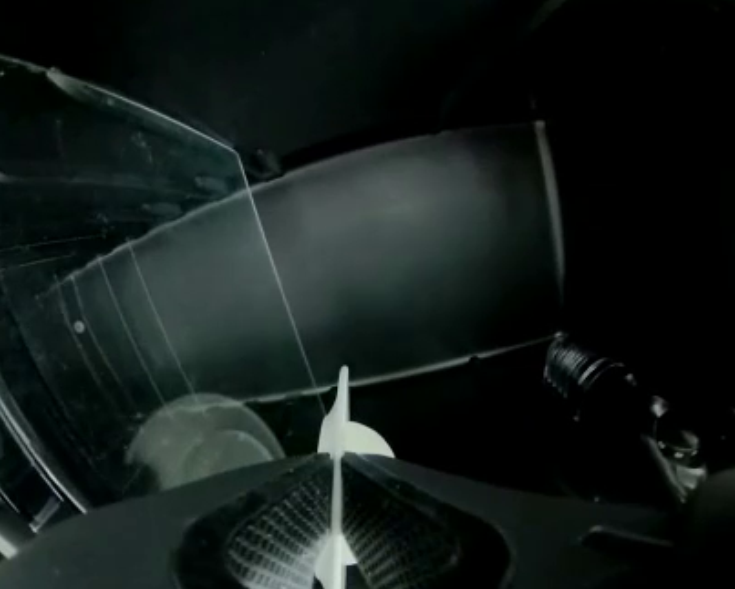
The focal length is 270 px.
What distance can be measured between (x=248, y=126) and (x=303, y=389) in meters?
0.31

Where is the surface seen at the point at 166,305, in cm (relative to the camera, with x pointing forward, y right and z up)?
(30.8, -26.5, -1.1)

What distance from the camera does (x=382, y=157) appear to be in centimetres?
28.2

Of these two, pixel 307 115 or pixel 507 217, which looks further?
pixel 507 217

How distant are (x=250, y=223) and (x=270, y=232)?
2.6 cm

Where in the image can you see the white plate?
[340, 440]

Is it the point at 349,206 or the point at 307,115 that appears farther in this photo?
the point at 349,206

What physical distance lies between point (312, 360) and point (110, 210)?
0.28 meters

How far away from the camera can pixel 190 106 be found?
0.392ft

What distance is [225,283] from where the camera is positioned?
30.7 cm

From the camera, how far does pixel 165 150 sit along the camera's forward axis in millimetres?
144

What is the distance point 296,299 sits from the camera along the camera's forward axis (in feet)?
1.04

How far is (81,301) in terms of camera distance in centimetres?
29.3

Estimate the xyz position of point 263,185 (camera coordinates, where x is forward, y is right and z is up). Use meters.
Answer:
(0.282, -0.112, 0.123)

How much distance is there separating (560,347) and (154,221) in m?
0.47

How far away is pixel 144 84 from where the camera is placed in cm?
8.6

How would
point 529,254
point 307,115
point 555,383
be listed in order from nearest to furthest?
point 307,115 < point 555,383 < point 529,254

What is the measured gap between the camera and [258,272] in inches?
12.09
